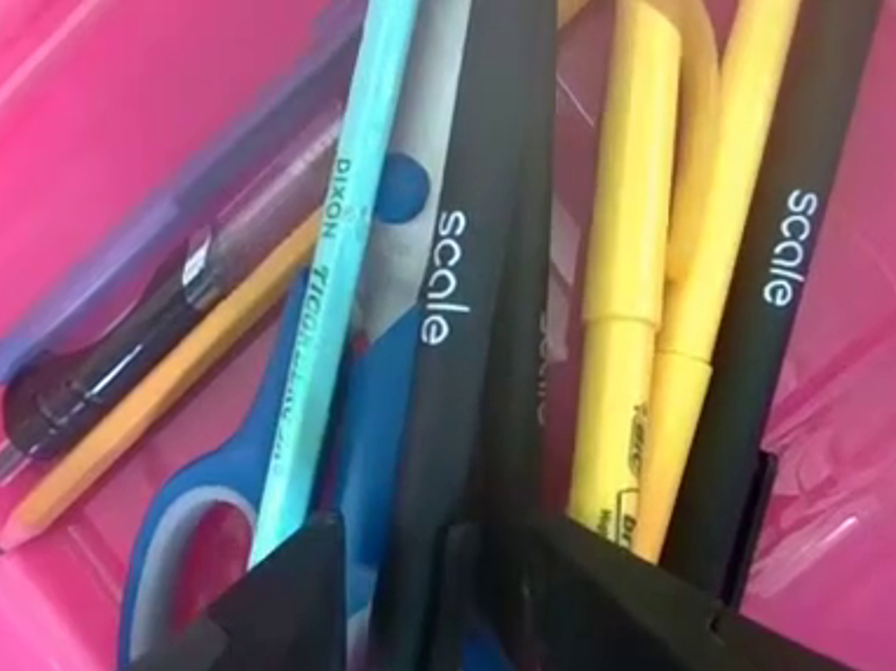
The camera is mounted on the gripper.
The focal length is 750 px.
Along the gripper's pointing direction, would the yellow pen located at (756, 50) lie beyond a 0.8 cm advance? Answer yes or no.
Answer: Yes.
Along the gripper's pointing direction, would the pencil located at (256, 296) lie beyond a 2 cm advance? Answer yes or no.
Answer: Yes.
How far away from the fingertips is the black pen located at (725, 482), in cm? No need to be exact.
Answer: Approx. 4 cm.
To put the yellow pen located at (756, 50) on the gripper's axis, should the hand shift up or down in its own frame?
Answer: Up.
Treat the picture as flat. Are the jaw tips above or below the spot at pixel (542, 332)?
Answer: Below.
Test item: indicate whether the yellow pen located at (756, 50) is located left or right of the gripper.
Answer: Right.
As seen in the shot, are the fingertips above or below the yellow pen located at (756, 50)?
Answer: Below.
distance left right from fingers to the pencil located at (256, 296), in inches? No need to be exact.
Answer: Left 1 in.
